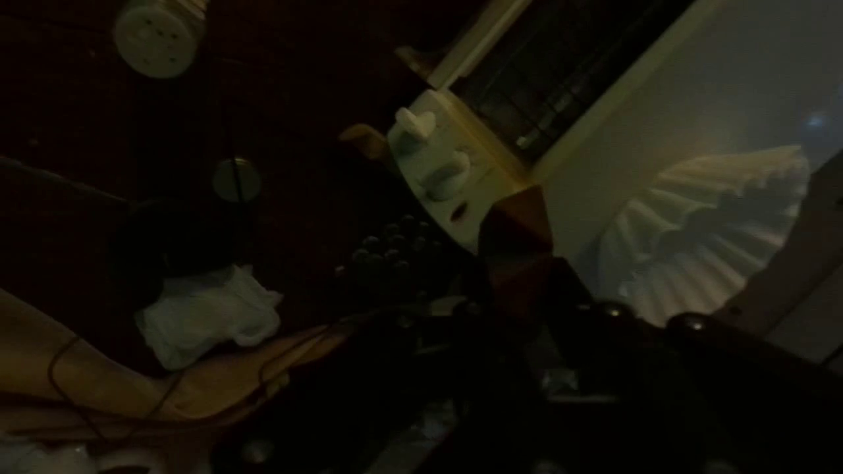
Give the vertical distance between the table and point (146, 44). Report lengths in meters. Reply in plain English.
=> Its height is 0.101 metres.
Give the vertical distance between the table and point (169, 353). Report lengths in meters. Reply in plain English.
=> Its height is 0.022 metres.
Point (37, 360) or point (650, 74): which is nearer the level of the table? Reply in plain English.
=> Point (37, 360) is lower.
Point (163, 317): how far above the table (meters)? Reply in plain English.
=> Its height is 0.017 metres.
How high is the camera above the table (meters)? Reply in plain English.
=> The camera is at 0.419 metres.
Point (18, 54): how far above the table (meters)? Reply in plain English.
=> It's 0.000 metres up.
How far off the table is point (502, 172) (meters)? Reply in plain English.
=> It's 0.173 metres up.
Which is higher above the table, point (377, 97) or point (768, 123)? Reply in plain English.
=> It's point (768, 123).
